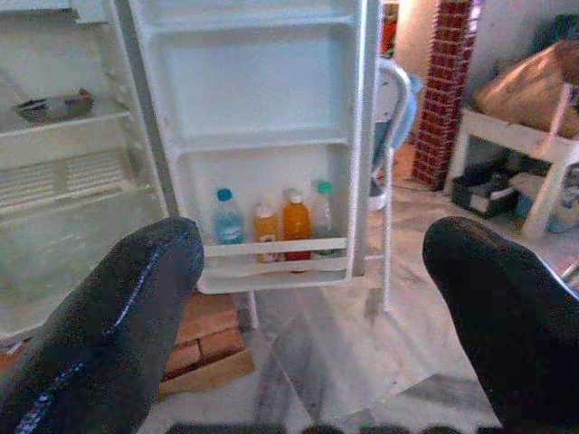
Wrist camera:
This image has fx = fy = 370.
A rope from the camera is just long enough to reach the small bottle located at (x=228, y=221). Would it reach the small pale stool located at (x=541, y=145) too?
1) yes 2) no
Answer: 2)
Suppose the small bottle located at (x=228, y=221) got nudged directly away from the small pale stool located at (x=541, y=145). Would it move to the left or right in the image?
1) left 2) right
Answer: 1)
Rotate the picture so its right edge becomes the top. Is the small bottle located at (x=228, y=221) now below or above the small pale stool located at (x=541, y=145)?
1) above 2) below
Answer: 2)
